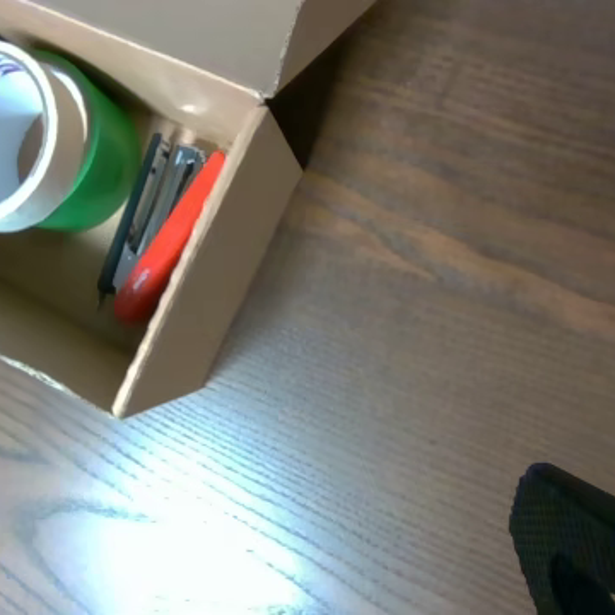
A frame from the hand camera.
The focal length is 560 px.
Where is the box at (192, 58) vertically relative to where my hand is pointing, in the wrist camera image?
up by 6.9 centimetres

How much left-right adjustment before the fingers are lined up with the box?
left by 2.1 centimetres

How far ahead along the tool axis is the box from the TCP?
roughly 15.6 centimetres

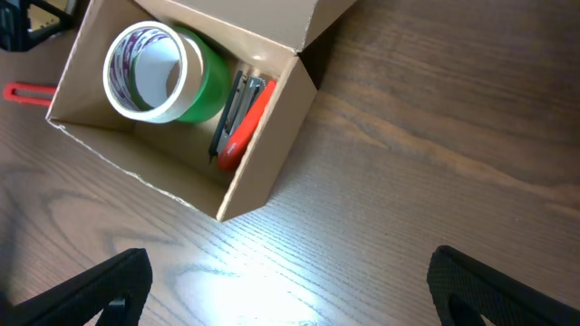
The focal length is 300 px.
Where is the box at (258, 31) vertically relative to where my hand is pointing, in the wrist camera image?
up by 6.9 centimetres

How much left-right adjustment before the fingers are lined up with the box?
left by 2.1 centimetres

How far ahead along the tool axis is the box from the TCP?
roughly 15.7 centimetres

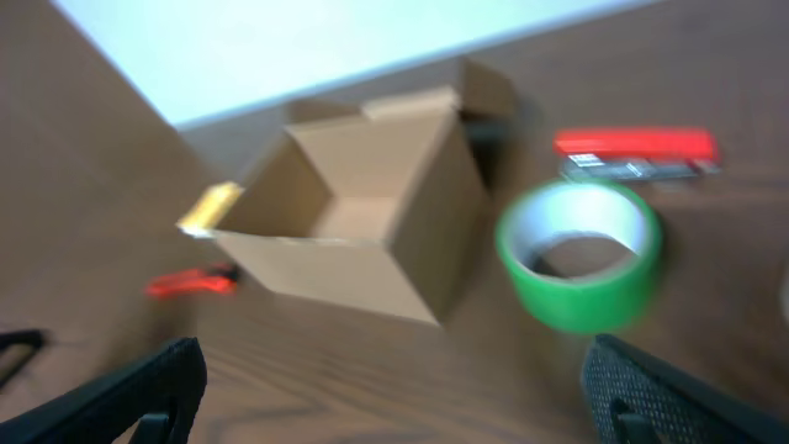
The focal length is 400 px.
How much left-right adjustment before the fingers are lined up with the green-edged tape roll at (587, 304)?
right by 11.1 centimetres

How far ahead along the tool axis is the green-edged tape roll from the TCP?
roughly 11.4 centimetres

